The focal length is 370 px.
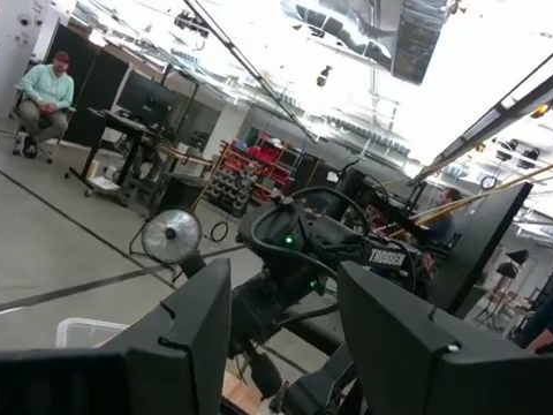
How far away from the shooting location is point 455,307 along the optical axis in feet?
2.790

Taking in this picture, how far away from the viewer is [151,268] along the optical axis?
3302 mm

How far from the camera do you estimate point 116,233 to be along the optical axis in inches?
141.64

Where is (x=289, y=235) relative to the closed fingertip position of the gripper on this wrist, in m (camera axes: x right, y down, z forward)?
(0.010, 0.011, 0.308)

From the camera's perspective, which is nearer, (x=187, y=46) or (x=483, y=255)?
(x=483, y=255)

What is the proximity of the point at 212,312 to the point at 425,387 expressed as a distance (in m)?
0.040

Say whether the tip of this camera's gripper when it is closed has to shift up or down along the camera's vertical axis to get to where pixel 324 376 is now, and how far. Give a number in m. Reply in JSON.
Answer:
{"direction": "down", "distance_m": 0.268}

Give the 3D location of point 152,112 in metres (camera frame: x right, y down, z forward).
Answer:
(-1.531, -1.171, 4.515)

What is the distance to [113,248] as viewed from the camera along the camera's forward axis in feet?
10.660

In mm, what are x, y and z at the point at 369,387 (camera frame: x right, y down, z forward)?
(21, 41, 85)

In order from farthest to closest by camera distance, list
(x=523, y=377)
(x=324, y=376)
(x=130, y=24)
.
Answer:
(x=130, y=24) > (x=324, y=376) > (x=523, y=377)

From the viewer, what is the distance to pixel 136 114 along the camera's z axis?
447.8cm

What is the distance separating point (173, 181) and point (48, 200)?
4.402 feet

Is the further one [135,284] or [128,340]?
[135,284]

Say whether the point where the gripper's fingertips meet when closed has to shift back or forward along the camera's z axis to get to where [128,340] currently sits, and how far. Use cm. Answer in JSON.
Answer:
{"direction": "back", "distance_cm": 5.0}

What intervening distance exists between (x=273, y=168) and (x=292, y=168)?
25.3 centimetres

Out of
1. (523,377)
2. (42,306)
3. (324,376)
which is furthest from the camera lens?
(42,306)

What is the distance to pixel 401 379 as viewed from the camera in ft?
0.234

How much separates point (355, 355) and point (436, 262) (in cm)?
112.3

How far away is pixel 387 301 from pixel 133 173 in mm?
4904

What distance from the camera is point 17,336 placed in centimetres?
178.6

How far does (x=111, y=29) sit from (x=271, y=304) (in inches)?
215.20

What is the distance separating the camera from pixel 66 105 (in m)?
3.957

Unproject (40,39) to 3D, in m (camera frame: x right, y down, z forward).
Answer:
(-3.028, -2.155, 4.593)

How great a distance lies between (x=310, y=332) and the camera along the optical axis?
0.965 meters

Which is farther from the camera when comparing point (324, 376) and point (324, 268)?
point (324, 376)

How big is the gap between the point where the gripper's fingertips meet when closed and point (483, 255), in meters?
0.845
